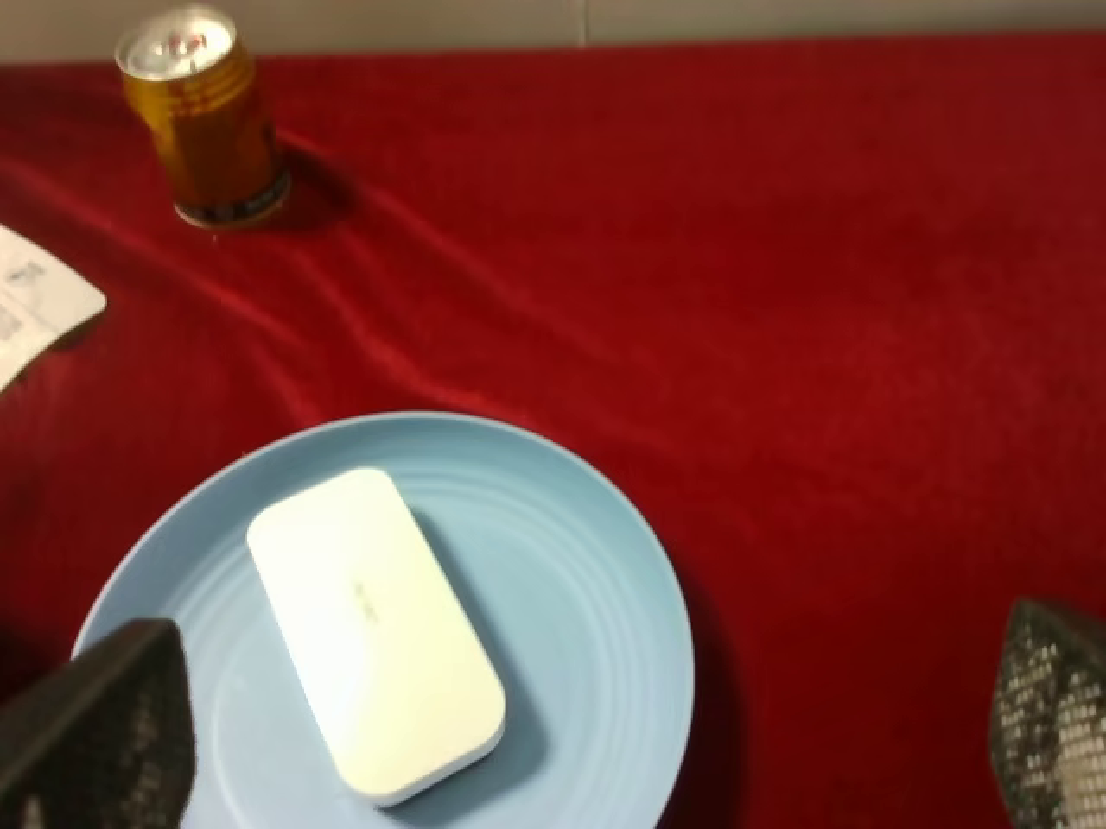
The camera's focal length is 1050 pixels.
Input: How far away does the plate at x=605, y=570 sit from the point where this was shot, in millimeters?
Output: 408 mm.
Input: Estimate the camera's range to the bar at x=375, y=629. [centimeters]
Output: 38.3 cm.
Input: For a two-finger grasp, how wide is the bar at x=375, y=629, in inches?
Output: 2.4 in.
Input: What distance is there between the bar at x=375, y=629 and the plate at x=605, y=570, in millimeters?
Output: 90 mm.
